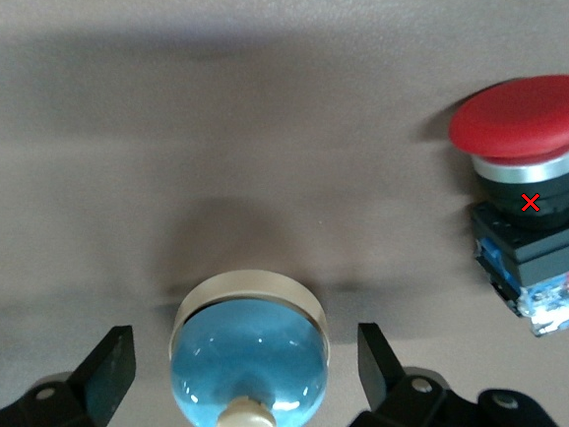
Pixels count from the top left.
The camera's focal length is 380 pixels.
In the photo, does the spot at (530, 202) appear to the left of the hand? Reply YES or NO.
NO.
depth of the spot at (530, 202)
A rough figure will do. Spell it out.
Ten centimetres.
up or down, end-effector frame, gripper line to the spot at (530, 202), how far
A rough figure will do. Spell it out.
Up by six centimetres.
